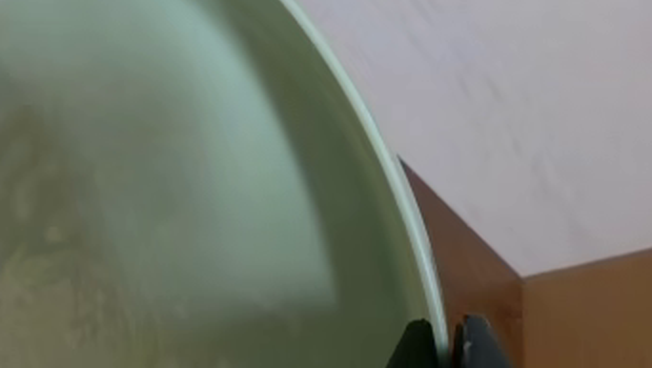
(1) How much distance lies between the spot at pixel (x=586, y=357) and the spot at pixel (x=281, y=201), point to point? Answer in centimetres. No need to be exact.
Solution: 80 centimetres
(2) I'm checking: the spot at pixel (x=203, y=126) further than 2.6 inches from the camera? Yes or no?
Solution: Yes
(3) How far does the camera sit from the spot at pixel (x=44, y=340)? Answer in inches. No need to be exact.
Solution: 6 inches
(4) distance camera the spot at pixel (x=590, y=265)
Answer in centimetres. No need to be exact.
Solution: 87 centimetres
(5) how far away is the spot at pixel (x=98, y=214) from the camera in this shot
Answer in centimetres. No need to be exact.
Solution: 14 centimetres
